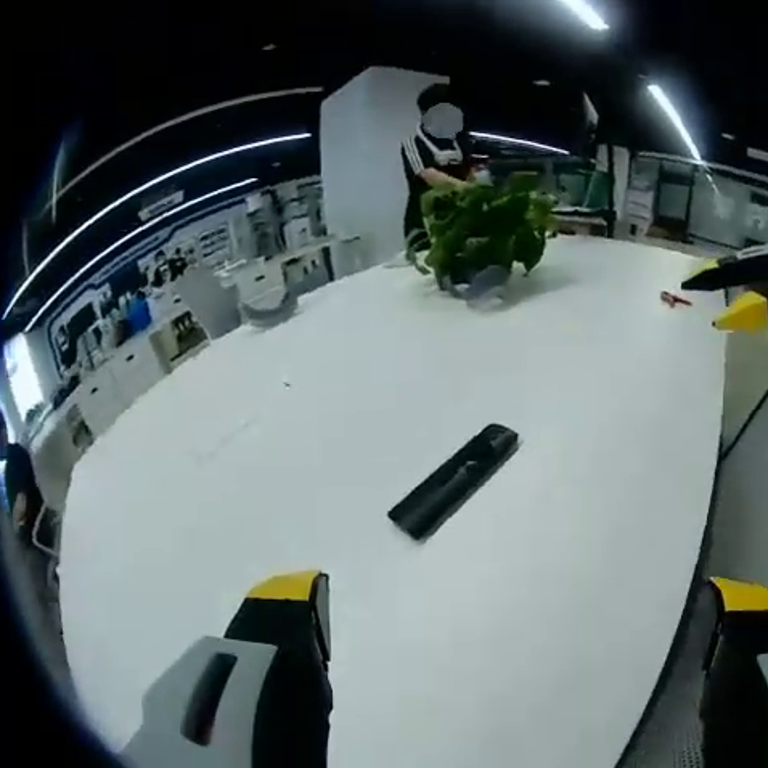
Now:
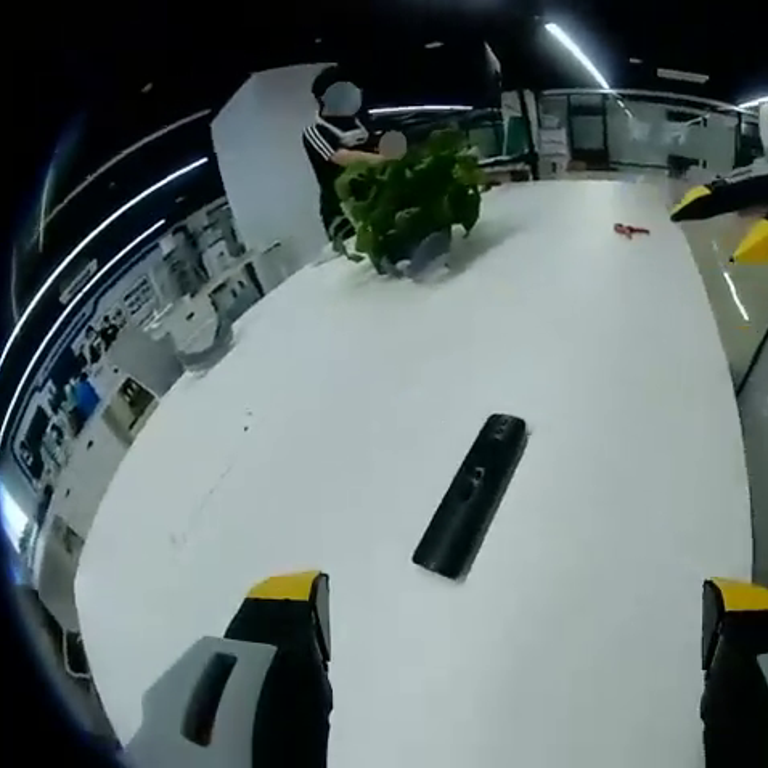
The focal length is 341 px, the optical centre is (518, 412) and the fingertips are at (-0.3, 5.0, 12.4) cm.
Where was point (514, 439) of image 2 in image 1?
[505, 446]
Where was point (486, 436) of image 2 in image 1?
[480, 439]
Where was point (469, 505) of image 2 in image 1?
[447, 489]
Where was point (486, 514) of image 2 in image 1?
[460, 497]
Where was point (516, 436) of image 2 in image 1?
[507, 444]
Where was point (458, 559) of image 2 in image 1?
[426, 525]
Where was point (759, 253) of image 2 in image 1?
[744, 322]
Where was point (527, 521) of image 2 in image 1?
[493, 513]
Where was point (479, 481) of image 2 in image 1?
[465, 471]
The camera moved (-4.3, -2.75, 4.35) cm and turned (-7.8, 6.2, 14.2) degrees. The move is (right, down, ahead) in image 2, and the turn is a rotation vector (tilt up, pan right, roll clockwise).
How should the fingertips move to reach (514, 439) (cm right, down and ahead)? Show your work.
Same point in image 1: (505, 446)
Lens distortion: small
With the camera's turn undone = (505, 446) rotated by (7.8, -6.2, -14.2) degrees = (471, 407)
Shift in x = 471 - 514 = -43 px
Pixels from centre = 471 - 518 = -47 px
Depth = (focal length · move right - pixels from centre · move ahead) / shift = (341 · (-4.3) - (-47) · 4.35) / (-43) = (-1466.3 - (-204.45)) / (-43) = -1261.85 / (-43) = 29.3 cm
Right of the camera = (x - centre x) · depth / focal length = (514 - 518) · 29.3 / 341 = -0.3 cm
Down from the camera = (y - centre y) · depth / focal length = (439 - 412) · 29.3 / 341 = 2.3 cm
From the fingertips = (right, down, depth) - fingertips = (-0.3, 2.3, 29.3) - (-0.3, 5.0, 12.4) = (0.0, -2.7, 16.9) cm
Between the fingers? no
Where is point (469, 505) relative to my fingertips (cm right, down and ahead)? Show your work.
Same point in image 1: (447, 489)
Lens distortion: small
With the camera's turn undone = (447, 489) rotated by (7.8, -6.2, -14.2) degrees = (426, 463)
Shift in x = 426 - 469 = -43 px
Pixels from centre = 426 - 518 = -92 px
Depth = (focal length · move right - pixels from centre · move ahead) / shift = (341 · (-4.3) - (-92) · 4.35) / (-43) = (-1466.3 - (-400.2)) / (-43) = -1066.1 / (-43) = 24.8 cm
Right of the camera ≈ -3.7 cm
Down from the camera ≈ 7.1 cm
From the fingertips = (right, down, depth) - fingertips = (-3.7, 7.1, 24.8) - (-0.3, 5.0, 12.4) = (-3.4, 2.1, 12.4) cm
Between the fingers? no
